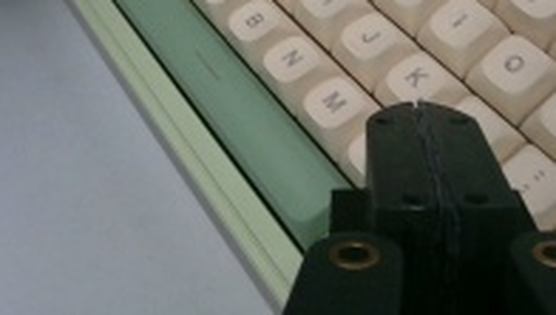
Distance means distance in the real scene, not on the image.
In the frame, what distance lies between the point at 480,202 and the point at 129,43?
145mm

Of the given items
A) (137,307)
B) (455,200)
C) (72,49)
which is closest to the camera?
(455,200)

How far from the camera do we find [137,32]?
197mm

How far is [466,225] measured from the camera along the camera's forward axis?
7.0 cm

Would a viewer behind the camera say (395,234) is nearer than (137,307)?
Yes

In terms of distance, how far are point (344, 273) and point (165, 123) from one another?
11.9 cm

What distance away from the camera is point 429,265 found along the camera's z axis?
72 mm

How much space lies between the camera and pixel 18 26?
0.247 meters

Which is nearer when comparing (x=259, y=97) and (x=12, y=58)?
(x=259, y=97)

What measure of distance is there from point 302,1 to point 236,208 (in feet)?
0.197

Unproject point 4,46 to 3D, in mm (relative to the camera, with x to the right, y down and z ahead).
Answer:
(-101, -42, 244)

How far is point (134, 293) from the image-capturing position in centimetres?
17.8

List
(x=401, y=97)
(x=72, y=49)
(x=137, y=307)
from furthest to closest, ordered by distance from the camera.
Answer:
(x=72, y=49), (x=137, y=307), (x=401, y=97)

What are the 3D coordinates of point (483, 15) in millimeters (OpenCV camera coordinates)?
(52, -36, 148)

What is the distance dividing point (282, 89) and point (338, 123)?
20 millimetres

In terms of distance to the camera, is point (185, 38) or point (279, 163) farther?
point (185, 38)

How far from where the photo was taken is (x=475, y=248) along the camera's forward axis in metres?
0.070

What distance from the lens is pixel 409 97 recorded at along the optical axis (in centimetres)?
14.5

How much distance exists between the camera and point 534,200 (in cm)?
12.4

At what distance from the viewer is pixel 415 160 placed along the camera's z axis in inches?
3.18

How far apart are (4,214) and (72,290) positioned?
39mm

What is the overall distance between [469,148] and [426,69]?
7.1 cm

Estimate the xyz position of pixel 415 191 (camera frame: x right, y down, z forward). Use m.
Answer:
(0.017, 0.004, 0.074)
